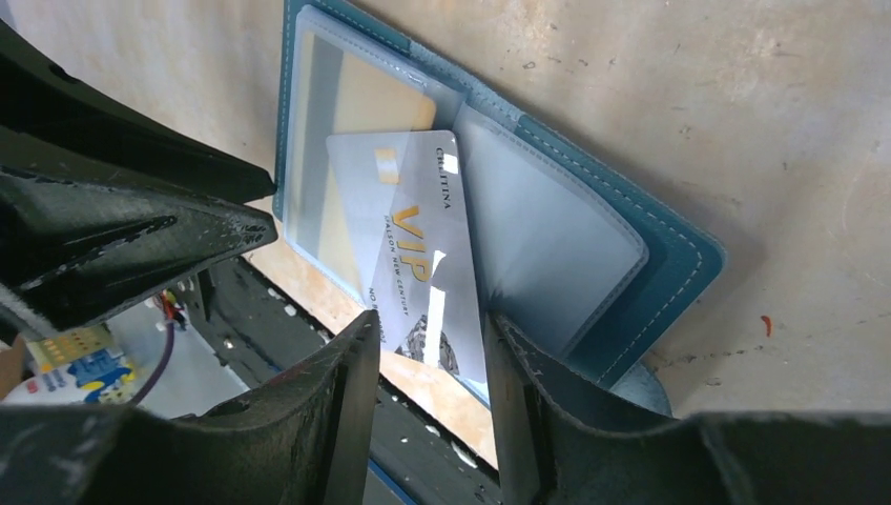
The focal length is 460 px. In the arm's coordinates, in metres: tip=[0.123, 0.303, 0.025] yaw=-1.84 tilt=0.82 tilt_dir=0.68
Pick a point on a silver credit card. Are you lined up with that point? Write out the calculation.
Silver credit card: pixel (420, 253)
Going straight down, the gripper lands at: (441, 313)
Offset right in the image ≈ -0.008 m
Offset up in the image ≈ 0.019 m
Image right, in the arm's axes = (cos(yaw), sin(yaw)) = (cos(-1.84), sin(-1.84)) = (-0.266, -0.964)
Image up, in the arm's axes = (-sin(yaw), cos(yaw)) = (0.964, -0.266)
Move = offset right · image right + offset up · image up = -0.008 · (-0.266, -0.964) + 0.019 · (0.964, -0.266) = (0.020, 0.003) m
New position = tip + move = (0.123, 0.303) + (0.020, 0.003) = (0.143, 0.306) m
Distance to move = √(0.020² + 0.003²) = 0.02022 m
Lined up (within 0.02 m)? 0.02022 ≥ 0.02, so no
